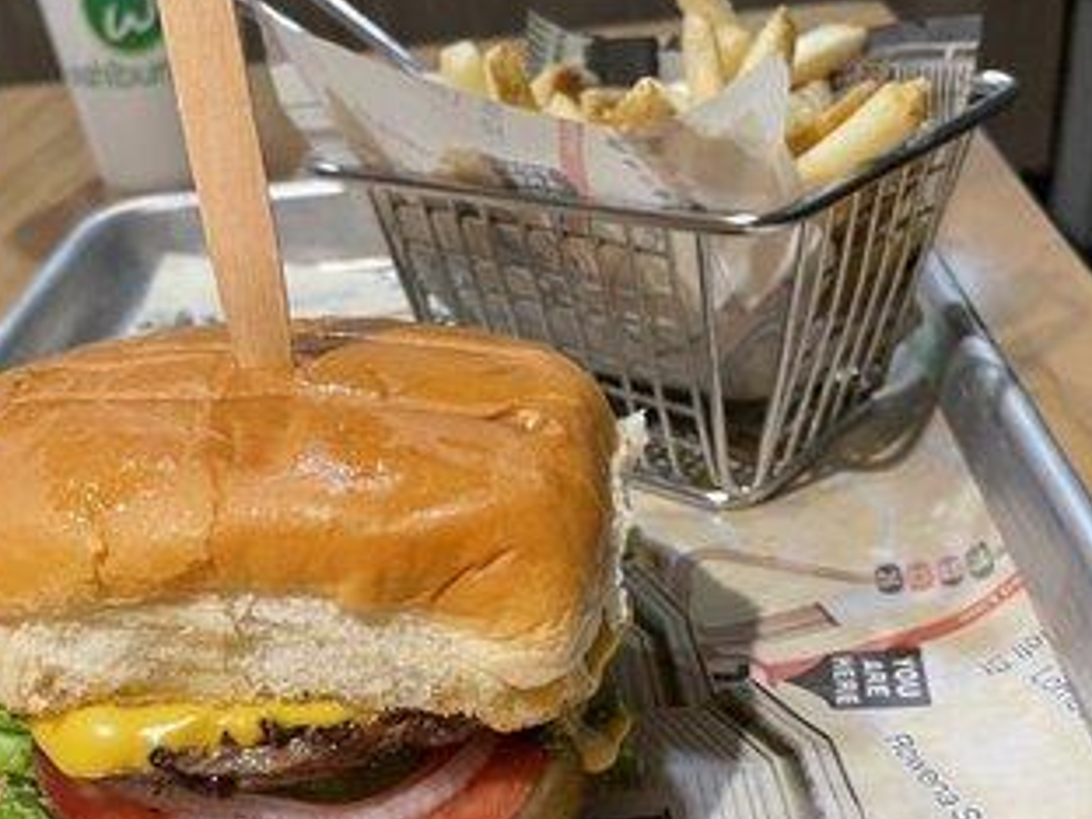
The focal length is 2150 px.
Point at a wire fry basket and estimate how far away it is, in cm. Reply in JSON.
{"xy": [680, 274], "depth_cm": 42.2}
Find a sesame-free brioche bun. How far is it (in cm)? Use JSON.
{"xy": [271, 526], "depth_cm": 32.0}
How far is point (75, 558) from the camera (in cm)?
32.3
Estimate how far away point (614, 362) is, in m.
0.45
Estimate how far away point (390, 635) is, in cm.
32.7
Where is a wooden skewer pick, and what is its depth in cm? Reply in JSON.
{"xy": [222, 145], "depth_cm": 33.7}
